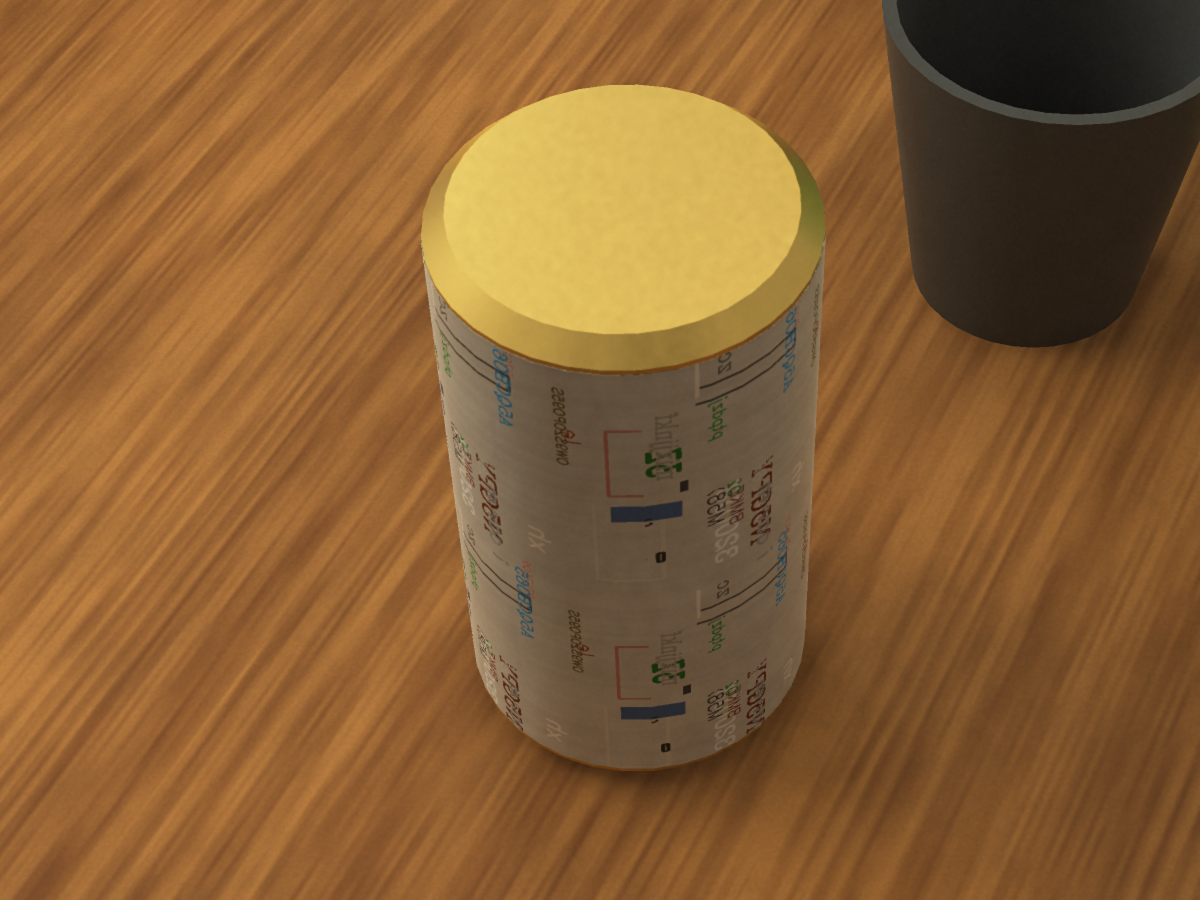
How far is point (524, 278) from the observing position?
0.373 meters

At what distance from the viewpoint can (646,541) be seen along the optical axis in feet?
1.306

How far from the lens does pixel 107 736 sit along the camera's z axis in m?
0.467

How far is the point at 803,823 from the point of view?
0.448m

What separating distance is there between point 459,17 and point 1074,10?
0.164m

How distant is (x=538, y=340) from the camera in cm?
36.7

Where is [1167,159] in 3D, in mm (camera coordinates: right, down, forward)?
(115, -59, 479)

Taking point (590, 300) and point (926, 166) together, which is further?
point (926, 166)

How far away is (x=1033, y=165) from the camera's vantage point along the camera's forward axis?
0.472m

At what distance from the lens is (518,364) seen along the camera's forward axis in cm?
37.1

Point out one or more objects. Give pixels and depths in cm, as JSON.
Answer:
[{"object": "can", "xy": [630, 415], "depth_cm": 37.3}]

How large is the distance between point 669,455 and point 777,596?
0.059 m

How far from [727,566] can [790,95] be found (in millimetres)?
203

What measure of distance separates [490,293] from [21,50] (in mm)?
276

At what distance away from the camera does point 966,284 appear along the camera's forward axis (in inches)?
20.24

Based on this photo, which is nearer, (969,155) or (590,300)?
(590,300)

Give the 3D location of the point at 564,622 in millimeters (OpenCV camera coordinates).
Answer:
(-6, 31, 420)
